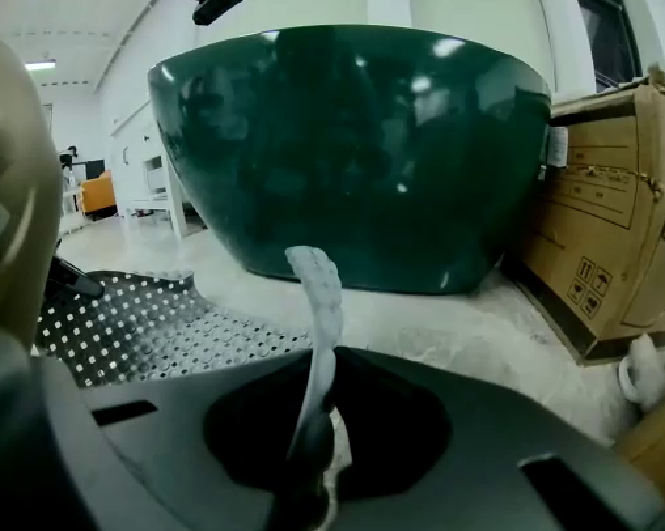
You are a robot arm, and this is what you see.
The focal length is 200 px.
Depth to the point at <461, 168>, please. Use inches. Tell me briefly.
From the viewpoint of this photo, the point at <461, 168> is 10.0 in away.
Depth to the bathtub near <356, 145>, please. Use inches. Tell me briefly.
From the viewpoint of this photo, the bathtub near <356, 145> is 10.2 in away.
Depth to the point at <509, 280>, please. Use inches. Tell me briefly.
From the viewpoint of this photo, the point at <509, 280> is 19.7 in away.
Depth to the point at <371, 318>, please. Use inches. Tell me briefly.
From the viewpoint of this photo, the point at <371, 318> is 15.3 in away.
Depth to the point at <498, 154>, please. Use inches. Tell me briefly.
From the viewpoint of this photo, the point at <498, 154> is 9.1 in away.
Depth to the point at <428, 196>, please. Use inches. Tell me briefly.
From the viewpoint of this photo, the point at <428, 196> is 11.6 in away.
